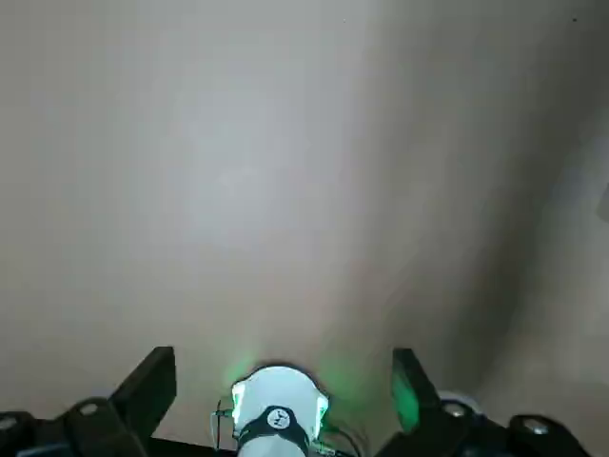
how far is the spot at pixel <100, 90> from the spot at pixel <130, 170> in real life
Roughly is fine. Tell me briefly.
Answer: Around 12 centimeters.
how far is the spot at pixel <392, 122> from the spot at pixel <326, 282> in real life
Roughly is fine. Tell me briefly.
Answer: Around 28 centimeters.
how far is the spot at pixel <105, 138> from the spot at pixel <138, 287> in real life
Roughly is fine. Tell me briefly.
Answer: Around 26 centimeters.
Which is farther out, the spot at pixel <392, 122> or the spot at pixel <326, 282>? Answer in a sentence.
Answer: That's the spot at pixel <326, 282>.
